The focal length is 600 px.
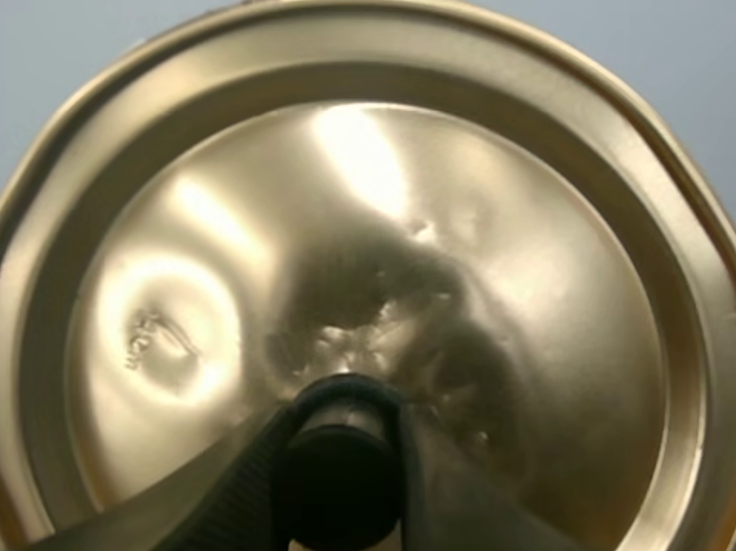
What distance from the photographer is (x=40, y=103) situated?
1.039 ft

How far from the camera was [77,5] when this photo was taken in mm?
304

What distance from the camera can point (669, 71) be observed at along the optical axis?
1.149 ft

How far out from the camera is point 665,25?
34.0 centimetres

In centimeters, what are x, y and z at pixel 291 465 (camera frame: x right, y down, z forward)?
(-1.4, 3.6, 11.3)

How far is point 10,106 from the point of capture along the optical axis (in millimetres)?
316

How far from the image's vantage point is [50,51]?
1.016 ft

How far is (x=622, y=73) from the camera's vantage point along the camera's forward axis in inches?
13.57

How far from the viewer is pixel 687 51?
0.347 m

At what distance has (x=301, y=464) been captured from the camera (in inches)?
4.42
